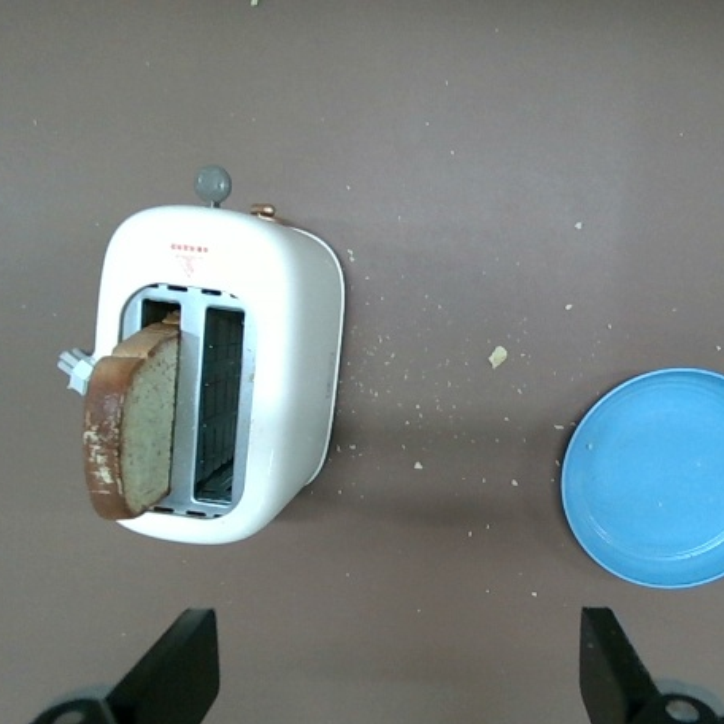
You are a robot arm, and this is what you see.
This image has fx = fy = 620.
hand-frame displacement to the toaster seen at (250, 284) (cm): 10.8 to the left, then 10.7 up, then 22.6 forward
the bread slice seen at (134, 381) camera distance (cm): 33.4
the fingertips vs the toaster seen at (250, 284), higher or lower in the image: lower
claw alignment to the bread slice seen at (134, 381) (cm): 15.7 to the left, then 5.1 up
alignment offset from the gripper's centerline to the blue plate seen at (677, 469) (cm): 22.1 to the right, then 4.4 down
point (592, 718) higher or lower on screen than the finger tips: lower
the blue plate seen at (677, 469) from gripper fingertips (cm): 44.4
